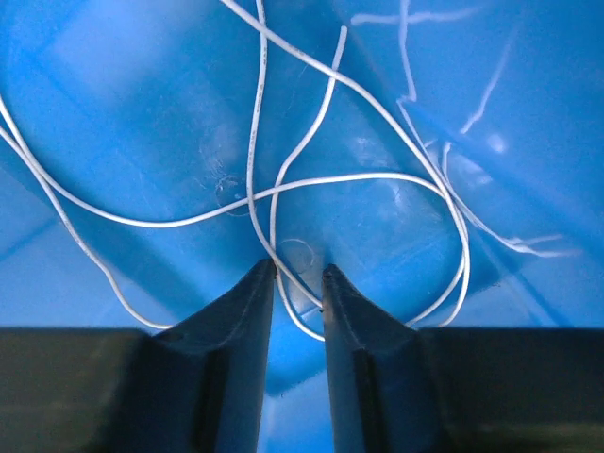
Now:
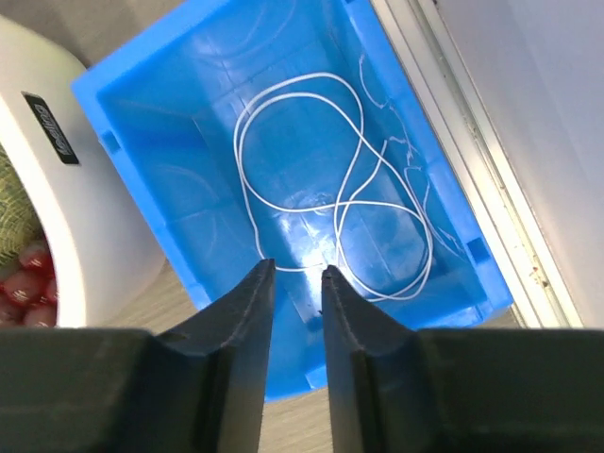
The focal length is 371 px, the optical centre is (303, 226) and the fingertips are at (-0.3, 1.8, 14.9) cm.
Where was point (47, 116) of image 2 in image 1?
out of view
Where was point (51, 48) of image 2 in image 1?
out of view
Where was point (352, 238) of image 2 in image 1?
[306, 252]
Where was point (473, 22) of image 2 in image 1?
out of view
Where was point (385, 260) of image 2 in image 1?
[379, 277]
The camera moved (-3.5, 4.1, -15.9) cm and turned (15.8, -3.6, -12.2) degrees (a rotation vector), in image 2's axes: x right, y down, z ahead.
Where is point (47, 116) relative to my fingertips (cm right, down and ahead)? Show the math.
Same point in image 1: out of view, so can't triangulate
Estimated depth ≈ 20.4 cm
Right of the camera ≈ -14.3 cm
Down from the camera ≈ -6.1 cm
Offset = (right, down, depth) - fingertips = (-14.3, -6.1, 20.4) - (-0.3, 1.8, 14.9) = (-14.0, -7.9, 5.5) cm
Between the fingers? no
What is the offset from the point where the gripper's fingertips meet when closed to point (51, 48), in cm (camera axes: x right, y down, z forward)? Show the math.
Same point in image 1: out of view, so can't triangulate
Estimated depth ≈ 25.5 cm
Right of the camera ≈ -17.6 cm
Down from the camera ≈ -12.4 cm
Offset = (right, down, depth) - fingertips = (-17.6, -12.4, 25.5) - (-0.3, 1.8, 14.9) = (-17.3, -14.2, 10.6) cm
Between the fingers? no
